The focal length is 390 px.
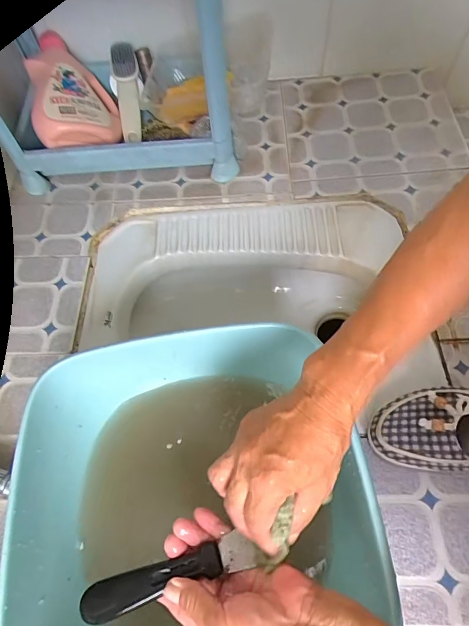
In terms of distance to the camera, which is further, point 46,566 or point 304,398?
point 46,566

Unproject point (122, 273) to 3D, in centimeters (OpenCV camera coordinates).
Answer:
(-17.8, -6.3, 62.9)

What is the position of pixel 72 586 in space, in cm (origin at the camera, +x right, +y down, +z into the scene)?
(-15.7, 26.6, 38.4)

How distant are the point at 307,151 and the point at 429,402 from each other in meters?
0.473

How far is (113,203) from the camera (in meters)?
0.685

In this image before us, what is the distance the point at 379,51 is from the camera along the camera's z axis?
2.526 ft

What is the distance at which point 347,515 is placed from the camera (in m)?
0.367

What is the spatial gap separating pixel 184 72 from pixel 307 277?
45.8cm

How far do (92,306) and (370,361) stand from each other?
1.449 ft

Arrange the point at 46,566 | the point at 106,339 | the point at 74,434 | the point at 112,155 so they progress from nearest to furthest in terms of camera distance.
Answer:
the point at 46,566 → the point at 74,434 → the point at 106,339 → the point at 112,155

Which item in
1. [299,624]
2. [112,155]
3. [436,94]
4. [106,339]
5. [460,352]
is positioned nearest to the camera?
[299,624]

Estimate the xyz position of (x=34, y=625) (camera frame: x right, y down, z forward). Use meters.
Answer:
(-0.171, 0.267, 0.337)

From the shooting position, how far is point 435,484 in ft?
1.449

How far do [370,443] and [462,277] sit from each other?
24.5cm

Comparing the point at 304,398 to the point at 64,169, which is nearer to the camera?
the point at 304,398

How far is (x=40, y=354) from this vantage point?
21.71 inches

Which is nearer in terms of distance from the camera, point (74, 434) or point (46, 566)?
point (46, 566)

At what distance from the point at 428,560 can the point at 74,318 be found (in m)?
0.532

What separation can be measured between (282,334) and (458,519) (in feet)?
0.906

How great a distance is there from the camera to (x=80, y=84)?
0.687 meters

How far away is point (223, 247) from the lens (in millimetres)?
628

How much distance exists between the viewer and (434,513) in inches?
16.89

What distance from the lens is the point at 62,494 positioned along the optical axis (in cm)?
42.5
